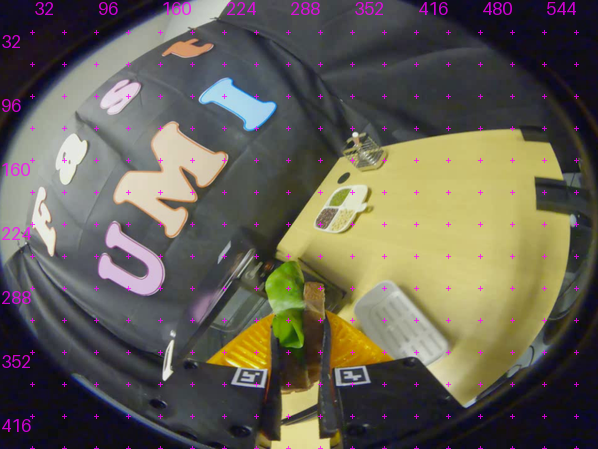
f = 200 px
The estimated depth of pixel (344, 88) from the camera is 69.4 centimetres.
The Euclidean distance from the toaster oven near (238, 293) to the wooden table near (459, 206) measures 37.5 centimetres.
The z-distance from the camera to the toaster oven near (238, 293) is 24.8 centimetres.
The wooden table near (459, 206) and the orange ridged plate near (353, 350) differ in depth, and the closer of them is the orange ridged plate.
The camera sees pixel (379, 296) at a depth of 25.3 centimetres.
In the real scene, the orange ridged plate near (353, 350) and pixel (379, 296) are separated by 19.6 centimetres, point to point.
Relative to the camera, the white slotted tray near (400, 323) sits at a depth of 21.2 centimetres.
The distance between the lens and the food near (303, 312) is 12.0 centimetres.
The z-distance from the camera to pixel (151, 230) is 58.9 centimetres.
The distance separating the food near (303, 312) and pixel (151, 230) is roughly 70.8 centimetres.
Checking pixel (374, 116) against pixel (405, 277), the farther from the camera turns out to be pixel (374, 116).
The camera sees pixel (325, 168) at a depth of 78.3 centimetres.
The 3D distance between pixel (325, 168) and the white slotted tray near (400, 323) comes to 70.0 centimetres.
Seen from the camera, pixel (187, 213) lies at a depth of 63.2 centimetres.
